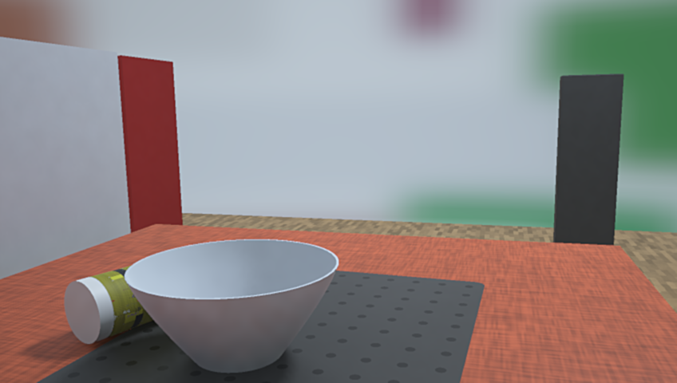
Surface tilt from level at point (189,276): 59 degrees
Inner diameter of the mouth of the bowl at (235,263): 7.6 in
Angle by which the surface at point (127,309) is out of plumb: 1 degree
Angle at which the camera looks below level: 9 degrees
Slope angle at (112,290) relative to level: 49 degrees
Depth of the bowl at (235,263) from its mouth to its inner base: 3.2 in
